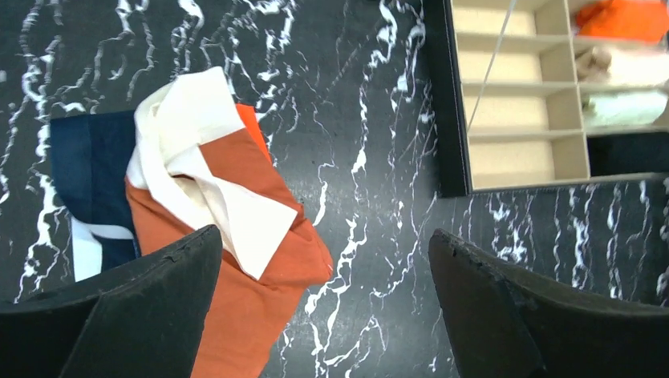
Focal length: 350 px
the point at x=190, y=164 depth from viewpoint: 305mm
depth at the point at x=50, y=180: 309mm
distance from the point at x=91, y=182 to the point at x=50, y=180: 37mm
depth of the point at x=318, y=233: 370mm
the point at x=190, y=164 to the point at x=318, y=233 dist: 146mm
z offset the point at x=439, y=217 from the point at x=255, y=221: 92mm
